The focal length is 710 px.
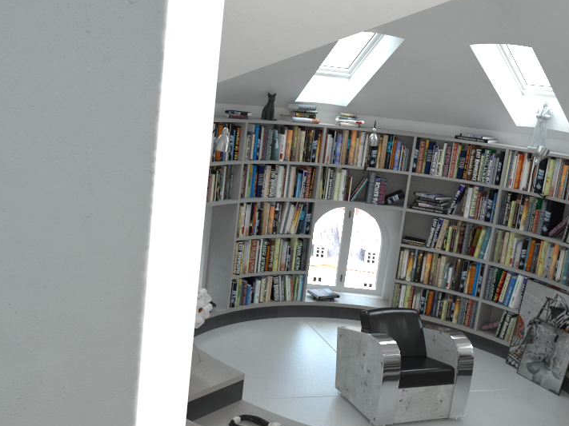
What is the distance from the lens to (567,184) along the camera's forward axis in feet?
21.4

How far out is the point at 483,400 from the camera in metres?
6.05

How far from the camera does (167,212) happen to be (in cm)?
209

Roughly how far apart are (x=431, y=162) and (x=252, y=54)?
392cm

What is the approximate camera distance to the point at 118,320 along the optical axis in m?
2.12

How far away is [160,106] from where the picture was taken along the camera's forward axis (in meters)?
2.02

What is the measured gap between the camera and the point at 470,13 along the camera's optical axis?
583cm

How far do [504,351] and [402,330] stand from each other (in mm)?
1790

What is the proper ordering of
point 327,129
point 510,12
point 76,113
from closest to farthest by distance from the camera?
1. point 76,113
2. point 510,12
3. point 327,129

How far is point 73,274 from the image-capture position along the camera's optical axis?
80.4 inches

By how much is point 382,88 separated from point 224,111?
1588 mm

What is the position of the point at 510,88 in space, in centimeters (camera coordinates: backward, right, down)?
(-684, 213, -118)

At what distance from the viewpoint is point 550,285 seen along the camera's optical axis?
22.2 ft

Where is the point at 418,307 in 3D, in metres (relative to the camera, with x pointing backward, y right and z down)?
(-7.58, 1.41, 1.00)

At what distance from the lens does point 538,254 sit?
6836 mm

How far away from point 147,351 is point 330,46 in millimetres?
4658

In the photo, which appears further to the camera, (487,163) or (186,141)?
(487,163)

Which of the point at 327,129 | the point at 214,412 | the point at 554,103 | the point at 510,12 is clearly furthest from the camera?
the point at 327,129

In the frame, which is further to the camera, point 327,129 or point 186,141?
point 327,129

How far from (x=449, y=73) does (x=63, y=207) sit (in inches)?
209

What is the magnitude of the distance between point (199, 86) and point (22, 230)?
648 mm

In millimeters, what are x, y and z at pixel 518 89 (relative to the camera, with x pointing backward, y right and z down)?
(-6963, 2254, -1185)

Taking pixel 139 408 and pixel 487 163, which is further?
pixel 487 163
